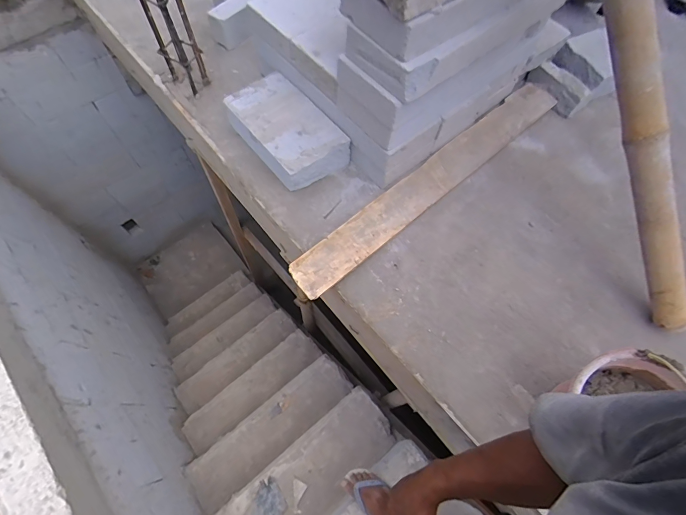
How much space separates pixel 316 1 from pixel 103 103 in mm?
1808

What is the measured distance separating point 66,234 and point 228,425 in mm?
1630

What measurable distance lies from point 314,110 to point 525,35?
25.13 inches

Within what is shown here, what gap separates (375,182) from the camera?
1050 millimetres

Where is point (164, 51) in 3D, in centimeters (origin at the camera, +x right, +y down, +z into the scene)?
(-56.3, -65.1, 113.4)

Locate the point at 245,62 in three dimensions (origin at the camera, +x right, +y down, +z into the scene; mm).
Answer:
(-368, -735, 1354)

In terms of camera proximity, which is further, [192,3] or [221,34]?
[192,3]

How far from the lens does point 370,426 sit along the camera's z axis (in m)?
1.433

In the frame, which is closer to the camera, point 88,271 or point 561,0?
point 561,0

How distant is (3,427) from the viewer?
34.27 inches

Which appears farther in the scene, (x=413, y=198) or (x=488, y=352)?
(x=413, y=198)

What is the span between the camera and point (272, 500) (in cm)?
131.6

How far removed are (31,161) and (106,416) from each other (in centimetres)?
180.4

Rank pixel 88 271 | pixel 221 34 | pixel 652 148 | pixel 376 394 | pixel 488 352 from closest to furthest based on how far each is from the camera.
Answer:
pixel 652 148, pixel 488 352, pixel 221 34, pixel 376 394, pixel 88 271

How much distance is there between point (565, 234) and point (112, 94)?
256.1 centimetres

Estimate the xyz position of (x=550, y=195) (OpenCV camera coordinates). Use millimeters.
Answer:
(618, -185, 1066)

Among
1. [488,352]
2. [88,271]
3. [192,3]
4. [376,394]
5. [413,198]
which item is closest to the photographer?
[488,352]

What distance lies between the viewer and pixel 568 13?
1.640 meters

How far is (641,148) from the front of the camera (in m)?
0.716

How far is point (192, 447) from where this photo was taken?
1.836 metres

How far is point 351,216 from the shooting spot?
0.991m

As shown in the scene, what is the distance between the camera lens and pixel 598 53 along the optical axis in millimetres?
1193

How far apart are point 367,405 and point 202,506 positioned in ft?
2.590
